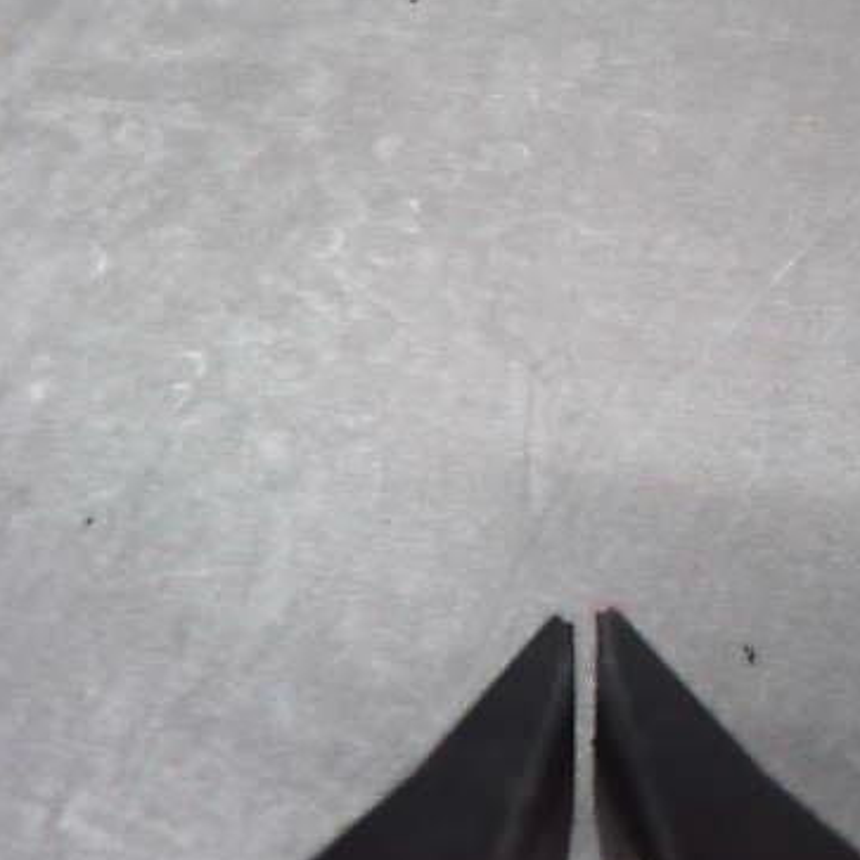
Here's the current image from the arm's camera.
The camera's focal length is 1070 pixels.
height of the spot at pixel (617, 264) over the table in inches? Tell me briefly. It's 0in up.
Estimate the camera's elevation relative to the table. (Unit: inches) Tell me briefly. The camera is at 11in.
